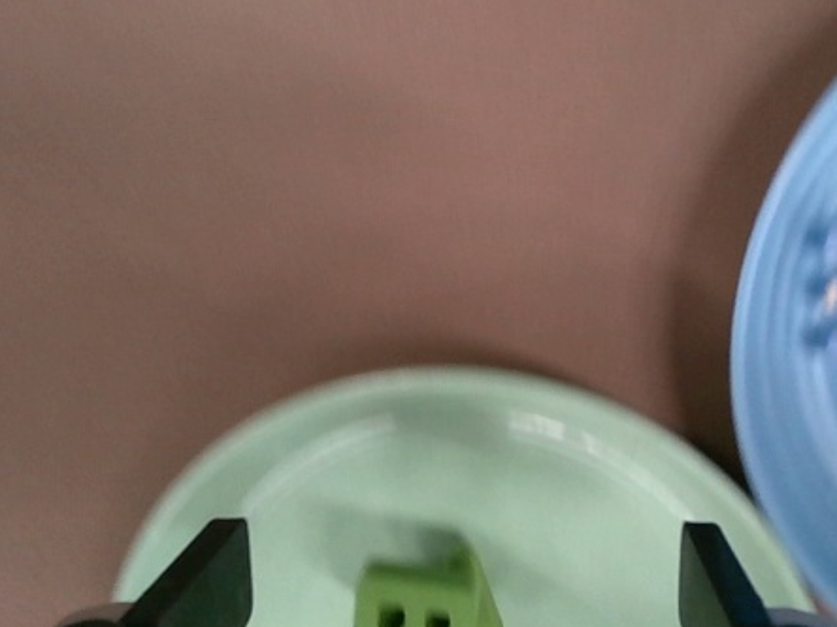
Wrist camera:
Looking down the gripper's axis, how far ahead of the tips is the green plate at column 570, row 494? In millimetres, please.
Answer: 44 mm more.
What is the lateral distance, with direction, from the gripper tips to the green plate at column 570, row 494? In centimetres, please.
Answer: Something like 2.7 cm to the right.
